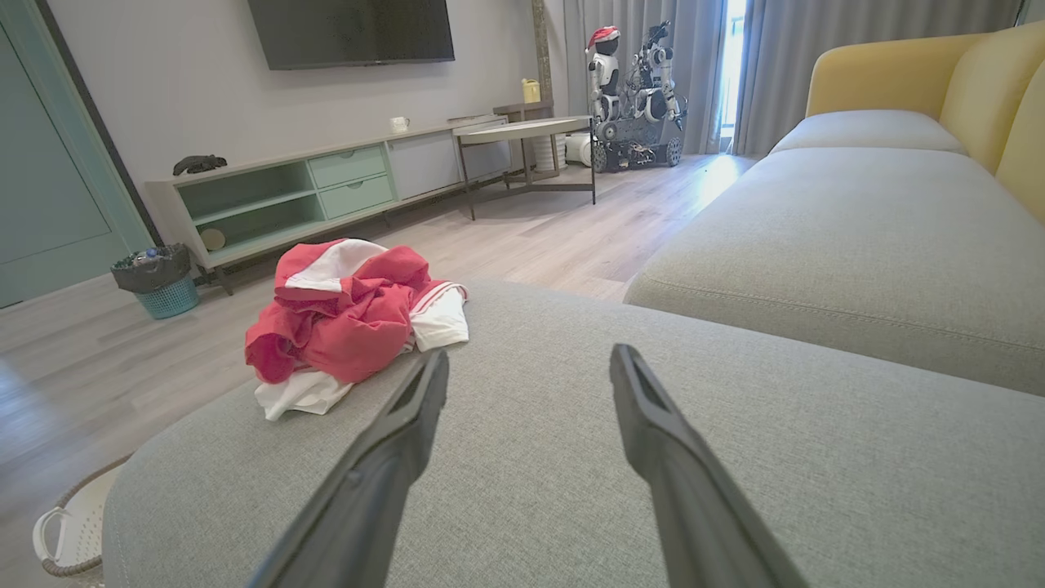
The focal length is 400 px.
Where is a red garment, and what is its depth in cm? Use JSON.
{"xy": [331, 325], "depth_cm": 35.1}
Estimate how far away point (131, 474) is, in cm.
34.2
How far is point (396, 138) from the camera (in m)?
2.17
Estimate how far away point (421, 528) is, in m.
0.24
